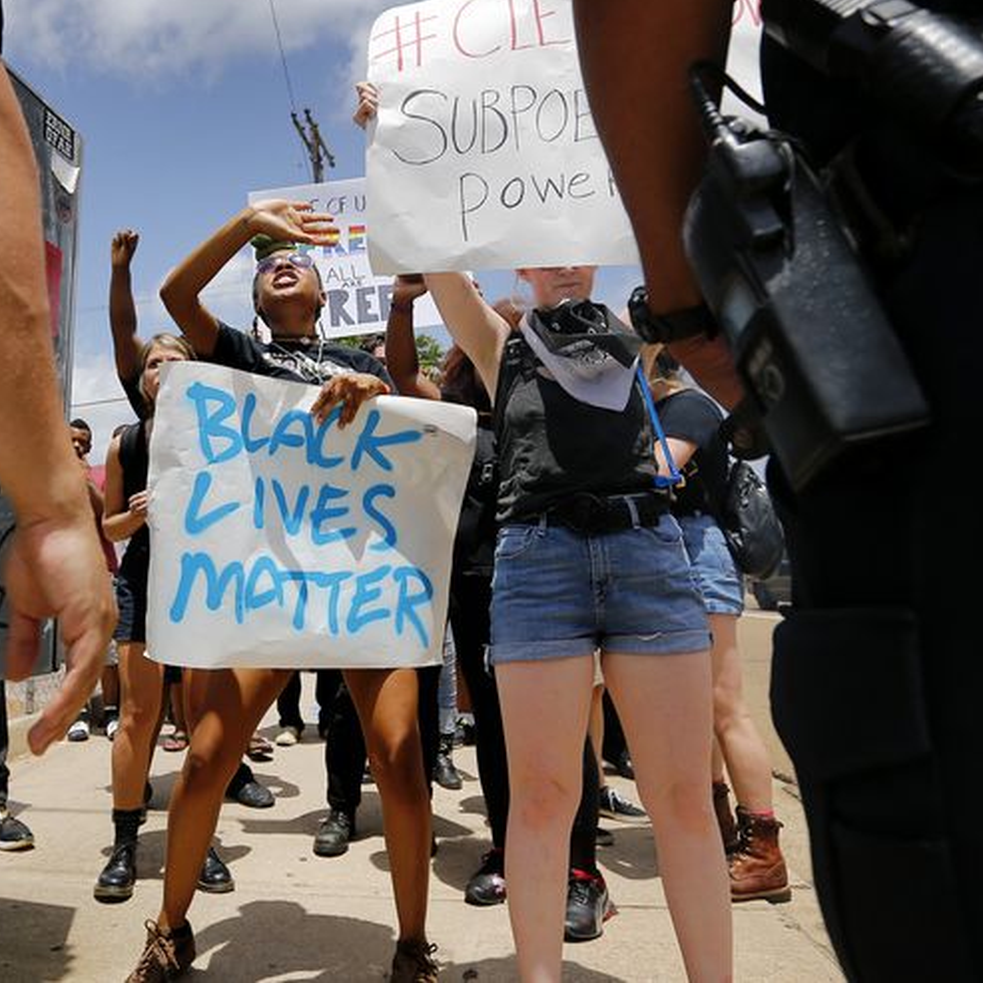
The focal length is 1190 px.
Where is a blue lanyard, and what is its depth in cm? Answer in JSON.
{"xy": [656, 431], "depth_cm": 189.7}
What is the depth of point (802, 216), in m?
0.72
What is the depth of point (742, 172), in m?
0.73
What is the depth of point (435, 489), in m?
2.07
